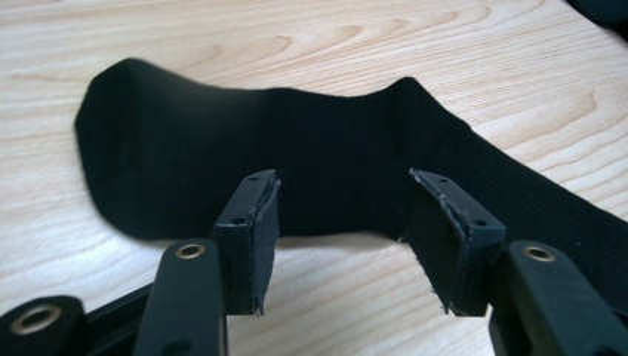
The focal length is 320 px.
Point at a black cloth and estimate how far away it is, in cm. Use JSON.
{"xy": [176, 137], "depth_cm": 14.2}
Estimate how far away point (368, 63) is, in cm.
19.7
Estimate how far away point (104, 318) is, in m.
0.06
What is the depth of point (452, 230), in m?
0.08
